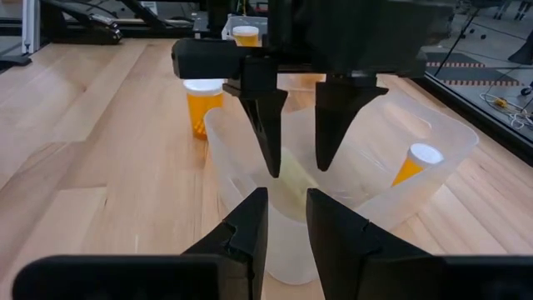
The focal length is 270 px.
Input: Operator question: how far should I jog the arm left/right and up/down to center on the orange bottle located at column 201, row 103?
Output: left: 0.079 m, up: 0.001 m
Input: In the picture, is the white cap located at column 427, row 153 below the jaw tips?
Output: no
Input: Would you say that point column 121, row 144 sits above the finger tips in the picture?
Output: yes
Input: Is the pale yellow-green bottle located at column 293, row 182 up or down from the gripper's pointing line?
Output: down
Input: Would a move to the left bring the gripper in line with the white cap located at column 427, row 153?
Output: no
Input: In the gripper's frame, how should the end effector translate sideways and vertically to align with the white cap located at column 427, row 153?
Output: right: 0.126 m, down: 0.025 m
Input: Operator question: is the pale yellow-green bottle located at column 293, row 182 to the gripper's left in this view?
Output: no
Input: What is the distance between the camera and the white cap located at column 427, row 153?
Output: around 0.224 m
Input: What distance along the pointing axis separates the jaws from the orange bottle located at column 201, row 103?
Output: around 0.201 m
